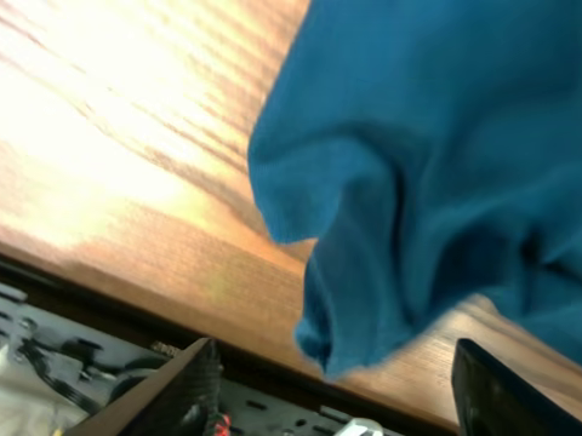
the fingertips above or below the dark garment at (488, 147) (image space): Below.
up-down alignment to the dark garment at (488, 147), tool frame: Up 2.2 cm.
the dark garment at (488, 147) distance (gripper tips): 13.0 cm.
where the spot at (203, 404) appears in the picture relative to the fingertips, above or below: Below.
